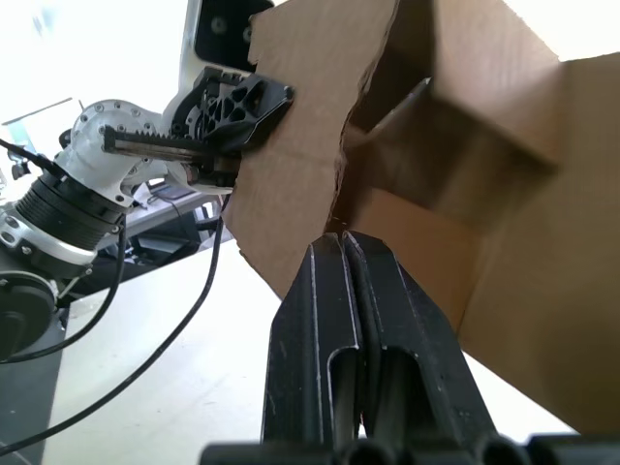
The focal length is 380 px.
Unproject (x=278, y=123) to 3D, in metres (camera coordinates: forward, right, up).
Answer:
(0.138, -0.011, 0.039)

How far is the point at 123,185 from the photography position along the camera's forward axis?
0.825 ft

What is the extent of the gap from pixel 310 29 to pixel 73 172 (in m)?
0.189

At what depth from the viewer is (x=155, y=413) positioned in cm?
32.2

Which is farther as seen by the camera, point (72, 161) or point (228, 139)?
point (72, 161)

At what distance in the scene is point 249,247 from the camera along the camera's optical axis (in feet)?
0.491

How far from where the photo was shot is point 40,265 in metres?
0.232

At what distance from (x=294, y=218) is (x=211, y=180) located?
76 millimetres

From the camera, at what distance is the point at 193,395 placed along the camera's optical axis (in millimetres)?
332

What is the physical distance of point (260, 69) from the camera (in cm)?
15.6

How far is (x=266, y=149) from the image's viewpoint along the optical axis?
144 millimetres

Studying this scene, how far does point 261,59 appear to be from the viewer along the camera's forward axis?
0.511ft

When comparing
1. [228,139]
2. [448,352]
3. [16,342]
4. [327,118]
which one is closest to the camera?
[448,352]

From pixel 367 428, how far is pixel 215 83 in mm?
159

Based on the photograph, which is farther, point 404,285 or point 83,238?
point 83,238

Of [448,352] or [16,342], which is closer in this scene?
[448,352]

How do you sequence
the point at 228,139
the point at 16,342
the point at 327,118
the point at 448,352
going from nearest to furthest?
the point at 448,352 < the point at 327,118 < the point at 228,139 < the point at 16,342

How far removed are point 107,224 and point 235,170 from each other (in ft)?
0.428

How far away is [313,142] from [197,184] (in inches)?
3.55

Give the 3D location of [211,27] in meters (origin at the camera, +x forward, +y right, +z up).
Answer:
(0.184, -0.048, 0.099)

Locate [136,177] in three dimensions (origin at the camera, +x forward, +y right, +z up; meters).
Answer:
(0.252, -0.116, 0.035)

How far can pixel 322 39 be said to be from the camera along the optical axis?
0.377 feet
